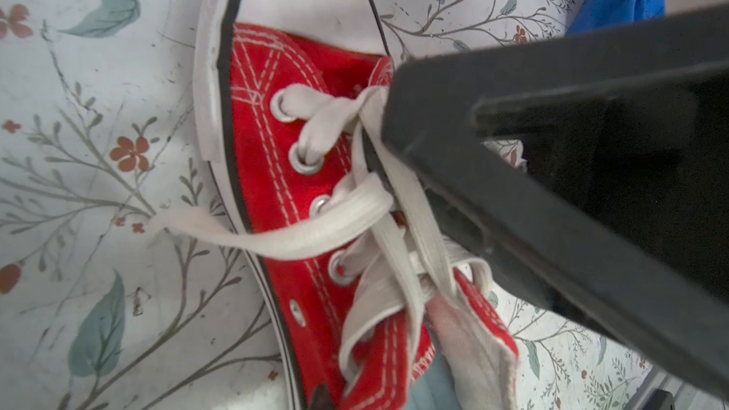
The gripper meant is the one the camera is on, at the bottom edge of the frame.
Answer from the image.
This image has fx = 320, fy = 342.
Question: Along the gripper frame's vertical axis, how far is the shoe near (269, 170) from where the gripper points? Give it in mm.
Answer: Move the gripper 56 mm up.

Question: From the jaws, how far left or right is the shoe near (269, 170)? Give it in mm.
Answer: Maybe 24 mm to the left.

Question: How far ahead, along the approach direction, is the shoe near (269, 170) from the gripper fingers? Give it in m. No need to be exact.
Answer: Close to 0.03 m.

